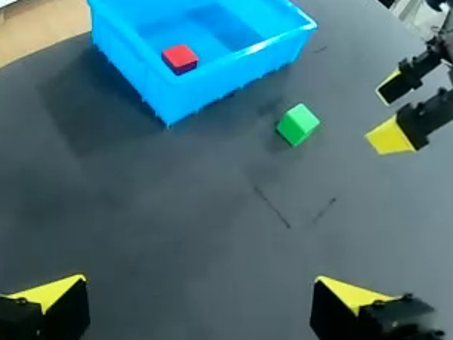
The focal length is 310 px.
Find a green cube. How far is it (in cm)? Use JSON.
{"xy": [298, 123], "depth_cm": 30.8}
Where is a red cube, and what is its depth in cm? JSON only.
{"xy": [179, 58], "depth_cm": 31.4}
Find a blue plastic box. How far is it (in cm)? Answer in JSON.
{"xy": [242, 28], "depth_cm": 41.1}
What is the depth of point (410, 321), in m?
0.062
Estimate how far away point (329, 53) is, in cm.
43.6
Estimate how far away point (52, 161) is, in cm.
26.7
